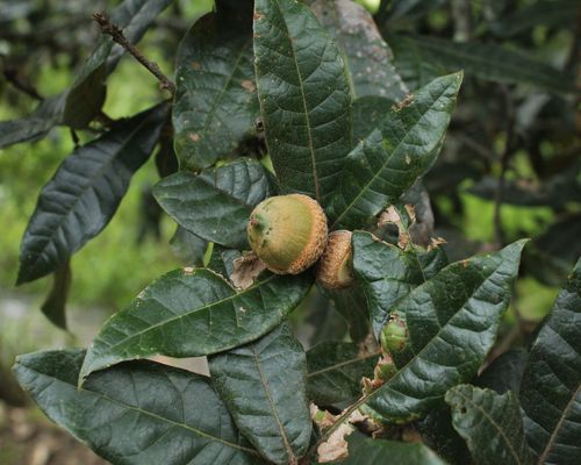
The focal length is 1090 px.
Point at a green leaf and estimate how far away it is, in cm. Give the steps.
Position in the image: (195, 317)
Edges: (91, 345), (309, 285)
Size in pixels = sqrt((309 - 91)^2 + (345 - 285)^2) = 226 px
Real size ≈ 6.0 cm
Depth = focal length * real size / size in pixels = 1090 * 6.0 / 226 = 28.9 cm
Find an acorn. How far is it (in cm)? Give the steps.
Position in the image: (287, 233)
Edges: (282, 273), (293, 194)
Size in pixels = sqrt((293 - 282)^2 + (273 - 194)^2) = 80 px
Real size ≈ 2.1 cm
Depth = focal length * real size / size in pixels = 1090 * 2.1 / 80 = 28.6 cm
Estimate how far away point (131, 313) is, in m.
0.282
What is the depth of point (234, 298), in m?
0.292
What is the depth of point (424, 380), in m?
0.273
